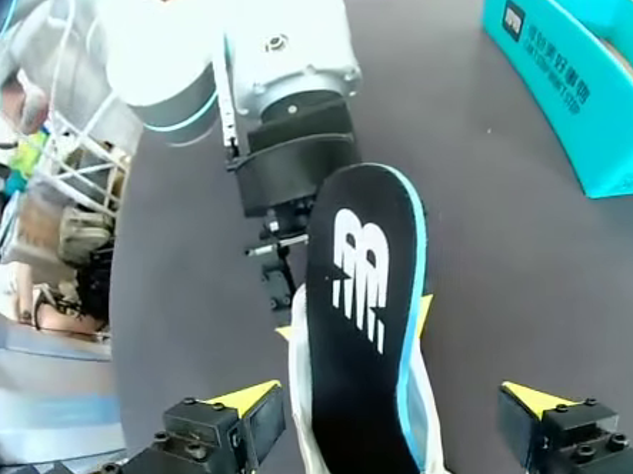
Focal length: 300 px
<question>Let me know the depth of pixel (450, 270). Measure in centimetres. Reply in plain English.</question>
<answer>It's 25 centimeters away.</answer>
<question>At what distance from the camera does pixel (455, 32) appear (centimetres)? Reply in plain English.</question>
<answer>It's roughly 37 centimeters from the lens.</answer>
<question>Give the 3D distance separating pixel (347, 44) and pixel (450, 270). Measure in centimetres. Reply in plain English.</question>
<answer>21 centimeters or so.</answer>
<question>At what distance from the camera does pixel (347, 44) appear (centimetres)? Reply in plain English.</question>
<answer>Close to 19 centimeters.</answer>
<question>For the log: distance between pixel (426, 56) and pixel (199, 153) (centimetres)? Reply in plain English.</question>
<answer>I'd say 35 centimeters.</answer>
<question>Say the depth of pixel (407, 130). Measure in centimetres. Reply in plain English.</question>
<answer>That's 32 centimeters.</answer>
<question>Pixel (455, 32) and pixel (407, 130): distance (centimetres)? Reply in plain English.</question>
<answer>Around 25 centimeters, point to point.</answer>
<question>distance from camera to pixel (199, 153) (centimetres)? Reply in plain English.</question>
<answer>41 centimeters, roughly.</answer>
